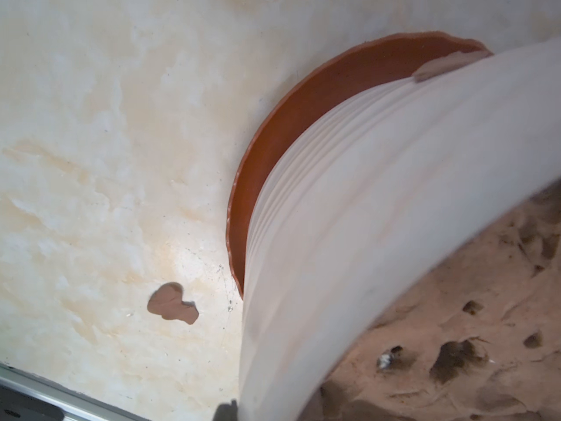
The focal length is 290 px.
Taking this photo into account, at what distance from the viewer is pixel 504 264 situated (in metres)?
0.119

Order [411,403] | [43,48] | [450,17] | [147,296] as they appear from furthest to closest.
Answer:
1. [147,296]
2. [450,17]
3. [43,48]
4. [411,403]

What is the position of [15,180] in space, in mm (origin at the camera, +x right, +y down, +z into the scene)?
(-189, -21, 186)

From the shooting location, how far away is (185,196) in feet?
0.673

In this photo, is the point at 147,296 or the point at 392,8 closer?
the point at 392,8

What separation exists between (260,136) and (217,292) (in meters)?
0.123

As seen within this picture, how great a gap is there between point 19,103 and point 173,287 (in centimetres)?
15.7

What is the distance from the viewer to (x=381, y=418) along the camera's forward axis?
134 millimetres

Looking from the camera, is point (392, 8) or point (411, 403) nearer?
point (411, 403)

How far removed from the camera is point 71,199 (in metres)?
0.195

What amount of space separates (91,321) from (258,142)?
20.4cm

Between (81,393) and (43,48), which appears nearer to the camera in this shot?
(43,48)

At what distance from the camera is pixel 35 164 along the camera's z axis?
0.607 ft

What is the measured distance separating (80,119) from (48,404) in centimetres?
27.1

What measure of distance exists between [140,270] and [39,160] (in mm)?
101

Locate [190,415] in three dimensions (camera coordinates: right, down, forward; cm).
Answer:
(-9.3, 20.1, 27.7)

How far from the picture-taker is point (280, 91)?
19.4cm

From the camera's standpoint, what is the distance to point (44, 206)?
194 millimetres

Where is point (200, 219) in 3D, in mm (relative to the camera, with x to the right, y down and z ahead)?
(-60, 7, 212)

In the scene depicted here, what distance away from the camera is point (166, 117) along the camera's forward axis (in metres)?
0.188

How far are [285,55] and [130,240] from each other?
16.2 centimetres

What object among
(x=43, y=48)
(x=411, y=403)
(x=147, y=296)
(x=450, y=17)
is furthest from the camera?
(x=147, y=296)

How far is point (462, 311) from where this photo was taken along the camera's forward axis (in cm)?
12.4
